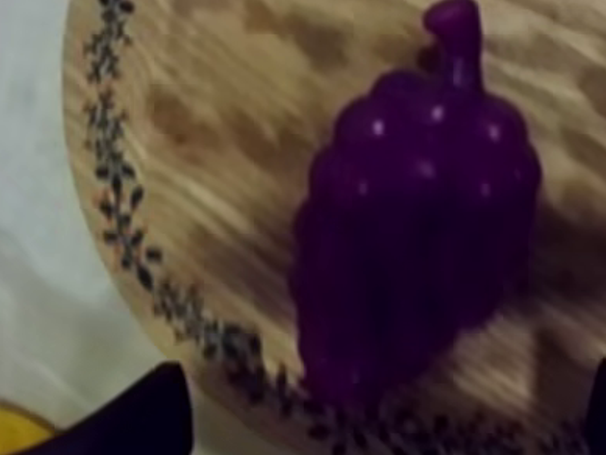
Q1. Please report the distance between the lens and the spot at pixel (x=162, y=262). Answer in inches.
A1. 10.1 inches

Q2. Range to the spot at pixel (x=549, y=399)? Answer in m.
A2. 0.209 metres

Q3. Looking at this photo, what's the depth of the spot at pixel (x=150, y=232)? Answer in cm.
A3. 25.6 centimetres

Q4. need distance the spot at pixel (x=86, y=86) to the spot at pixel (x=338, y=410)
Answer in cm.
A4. 17.9 centimetres

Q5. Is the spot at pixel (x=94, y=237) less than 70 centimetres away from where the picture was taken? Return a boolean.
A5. true

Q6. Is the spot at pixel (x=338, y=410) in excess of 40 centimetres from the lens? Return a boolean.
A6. false

